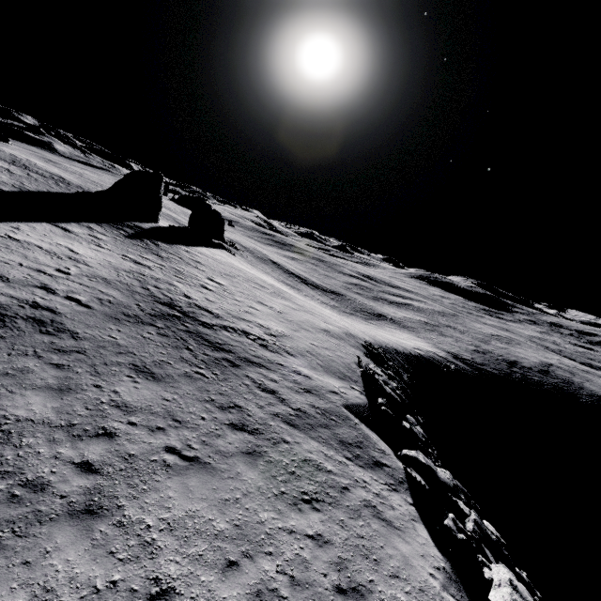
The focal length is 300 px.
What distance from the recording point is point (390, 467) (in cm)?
1148

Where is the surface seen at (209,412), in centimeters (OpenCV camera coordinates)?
(-308, 381, 1020)

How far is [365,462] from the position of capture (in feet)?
36.6

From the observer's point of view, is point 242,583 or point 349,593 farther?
point 349,593

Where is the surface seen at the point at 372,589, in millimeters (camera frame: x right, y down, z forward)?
(1602, 6438, 6699)

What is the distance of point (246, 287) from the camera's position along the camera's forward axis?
28562 mm

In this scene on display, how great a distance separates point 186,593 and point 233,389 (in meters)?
6.82

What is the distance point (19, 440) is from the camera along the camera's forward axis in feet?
22.7

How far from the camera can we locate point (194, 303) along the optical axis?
1880cm

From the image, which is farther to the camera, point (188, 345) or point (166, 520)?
point (188, 345)

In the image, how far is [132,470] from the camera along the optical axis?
7328 mm

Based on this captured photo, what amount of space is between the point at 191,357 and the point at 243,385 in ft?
8.71

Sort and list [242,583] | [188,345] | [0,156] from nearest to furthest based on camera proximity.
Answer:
1. [242,583]
2. [188,345]
3. [0,156]

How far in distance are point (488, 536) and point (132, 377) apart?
13275mm

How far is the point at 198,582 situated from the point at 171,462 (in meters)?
2.88

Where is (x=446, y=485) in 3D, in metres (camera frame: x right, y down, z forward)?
(5.50, 6.96, 11.33)

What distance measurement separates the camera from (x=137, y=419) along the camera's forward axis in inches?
347

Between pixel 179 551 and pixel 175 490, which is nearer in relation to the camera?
pixel 179 551

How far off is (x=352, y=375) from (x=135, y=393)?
12797mm

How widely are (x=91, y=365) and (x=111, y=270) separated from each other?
399 inches

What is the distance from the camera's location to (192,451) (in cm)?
848

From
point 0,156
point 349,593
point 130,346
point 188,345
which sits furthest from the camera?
point 0,156

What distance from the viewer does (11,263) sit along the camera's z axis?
14.5 meters
